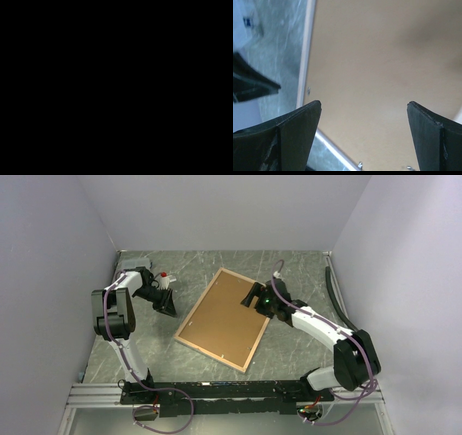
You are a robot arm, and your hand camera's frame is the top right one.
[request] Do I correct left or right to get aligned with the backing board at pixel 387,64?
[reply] Going by the photo, right.
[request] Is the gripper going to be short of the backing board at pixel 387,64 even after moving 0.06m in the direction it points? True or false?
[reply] True.
